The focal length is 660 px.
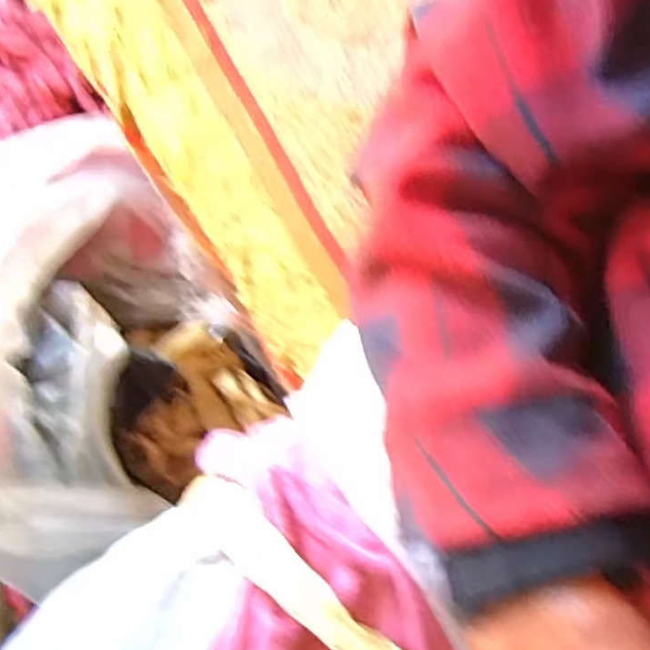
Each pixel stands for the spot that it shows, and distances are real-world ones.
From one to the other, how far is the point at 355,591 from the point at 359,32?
15.34 inches

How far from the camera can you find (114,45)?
1.782ft

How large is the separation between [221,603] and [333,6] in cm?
42.3

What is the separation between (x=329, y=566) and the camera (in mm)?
351

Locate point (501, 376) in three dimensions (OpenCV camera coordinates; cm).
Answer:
(5.6, 1.7, 20.9)

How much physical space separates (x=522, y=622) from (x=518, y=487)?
4.0 cm

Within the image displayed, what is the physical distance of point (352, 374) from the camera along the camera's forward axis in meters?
0.396

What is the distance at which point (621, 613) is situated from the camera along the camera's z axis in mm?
182

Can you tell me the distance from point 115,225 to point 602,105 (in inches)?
24.48

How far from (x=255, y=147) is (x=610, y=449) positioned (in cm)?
35.6

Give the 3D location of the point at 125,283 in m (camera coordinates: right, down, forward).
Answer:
(-0.221, -0.043, 0.738)

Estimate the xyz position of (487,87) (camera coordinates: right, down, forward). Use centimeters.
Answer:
(5.1, -7.4, 22.1)

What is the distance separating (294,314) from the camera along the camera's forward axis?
1.568ft

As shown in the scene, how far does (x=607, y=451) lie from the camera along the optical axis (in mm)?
199

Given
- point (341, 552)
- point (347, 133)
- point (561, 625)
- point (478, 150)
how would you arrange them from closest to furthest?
1. point (561, 625)
2. point (478, 150)
3. point (341, 552)
4. point (347, 133)

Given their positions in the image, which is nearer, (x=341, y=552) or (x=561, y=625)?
(x=561, y=625)

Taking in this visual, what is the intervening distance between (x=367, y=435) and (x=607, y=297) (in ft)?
0.599

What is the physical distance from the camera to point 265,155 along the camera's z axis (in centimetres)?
48.3

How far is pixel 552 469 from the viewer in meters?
0.193

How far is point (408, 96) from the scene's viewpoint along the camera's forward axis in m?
0.257

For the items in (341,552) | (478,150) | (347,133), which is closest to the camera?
(478,150)

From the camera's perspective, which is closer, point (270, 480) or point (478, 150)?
point (478, 150)

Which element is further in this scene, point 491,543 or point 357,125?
point 357,125
